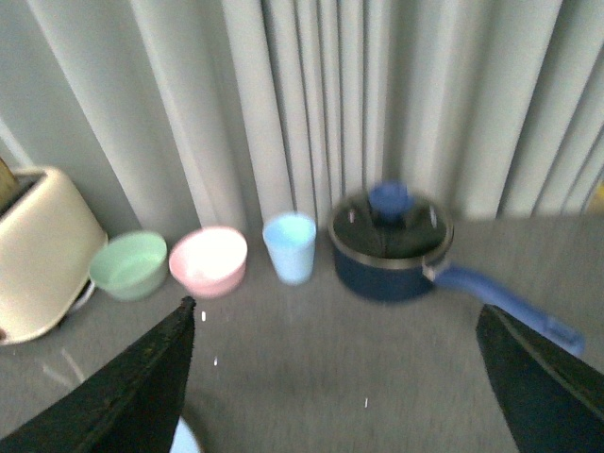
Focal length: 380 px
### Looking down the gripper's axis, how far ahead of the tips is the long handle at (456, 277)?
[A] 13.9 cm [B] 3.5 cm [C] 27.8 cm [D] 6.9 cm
[C] 27.8 cm

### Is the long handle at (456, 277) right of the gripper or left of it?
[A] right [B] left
[A] right

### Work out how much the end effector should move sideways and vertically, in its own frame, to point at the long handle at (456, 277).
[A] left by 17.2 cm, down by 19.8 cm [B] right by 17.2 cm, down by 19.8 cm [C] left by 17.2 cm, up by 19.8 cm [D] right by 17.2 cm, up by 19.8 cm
[B] right by 17.2 cm, down by 19.8 cm

